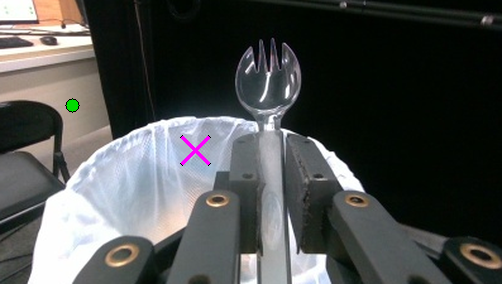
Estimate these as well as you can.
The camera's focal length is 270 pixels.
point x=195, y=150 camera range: 336 mm.
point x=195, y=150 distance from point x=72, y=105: 1424 mm.
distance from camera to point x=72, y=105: 1431 mm.
